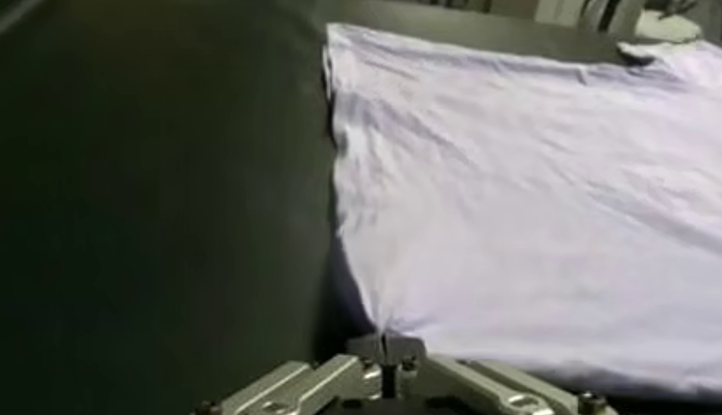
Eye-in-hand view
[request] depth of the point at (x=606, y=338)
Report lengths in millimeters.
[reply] about 289 millimeters
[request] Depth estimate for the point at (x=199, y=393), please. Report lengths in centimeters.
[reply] about 23.4 centimeters
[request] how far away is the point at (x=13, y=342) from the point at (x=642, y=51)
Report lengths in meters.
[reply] about 0.639 meters
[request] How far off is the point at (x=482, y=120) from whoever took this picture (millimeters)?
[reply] about 463 millimeters
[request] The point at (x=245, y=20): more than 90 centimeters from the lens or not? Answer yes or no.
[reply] no
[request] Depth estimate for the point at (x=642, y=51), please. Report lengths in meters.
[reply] about 0.632 meters
